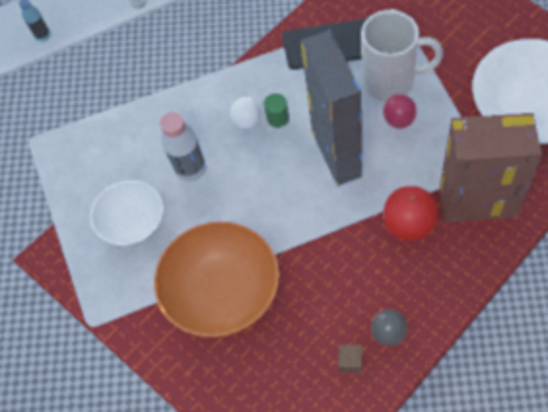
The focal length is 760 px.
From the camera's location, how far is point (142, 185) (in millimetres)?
1048

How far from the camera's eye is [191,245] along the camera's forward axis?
100.0 centimetres

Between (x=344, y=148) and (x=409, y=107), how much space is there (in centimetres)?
13.5

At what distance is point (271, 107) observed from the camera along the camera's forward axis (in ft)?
3.52

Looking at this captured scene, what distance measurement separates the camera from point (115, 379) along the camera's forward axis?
72.84 inches

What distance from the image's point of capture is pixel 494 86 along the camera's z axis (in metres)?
1.09

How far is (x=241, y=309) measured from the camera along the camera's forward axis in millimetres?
972

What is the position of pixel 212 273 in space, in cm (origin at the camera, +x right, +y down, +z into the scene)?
(-7.9, 8.8, 100.2)

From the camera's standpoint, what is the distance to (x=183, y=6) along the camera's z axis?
2372 millimetres

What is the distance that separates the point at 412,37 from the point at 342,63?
20.5 centimetres

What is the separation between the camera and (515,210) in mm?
976

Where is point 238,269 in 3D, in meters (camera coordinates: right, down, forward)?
(-0.046, 0.083, 1.000)

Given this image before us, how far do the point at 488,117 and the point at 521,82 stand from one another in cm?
24.6
